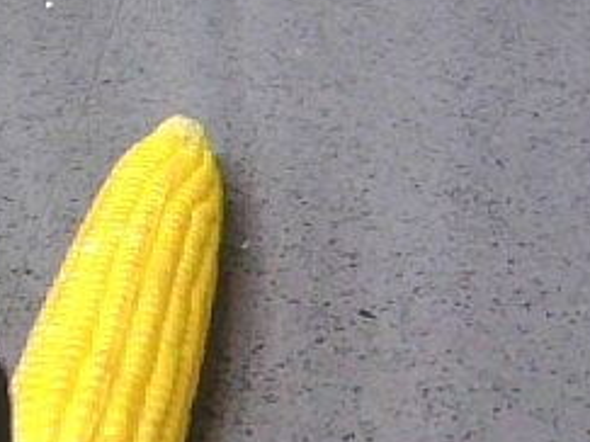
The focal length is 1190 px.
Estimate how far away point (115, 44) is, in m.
0.563
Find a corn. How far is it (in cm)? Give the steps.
Position in the image: (105, 377)
Opposite edges: (39, 317), (202, 351)
Span in pixels = √((202 - 39)² + (351 - 317)²) = 167 px
Physical span ≈ 4.9 cm
Distance from the camera = focal length × physical span / span in pixels = 1190 × 4.9 / 167 = 34.9 cm
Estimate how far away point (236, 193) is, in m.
0.466
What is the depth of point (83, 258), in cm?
36.6
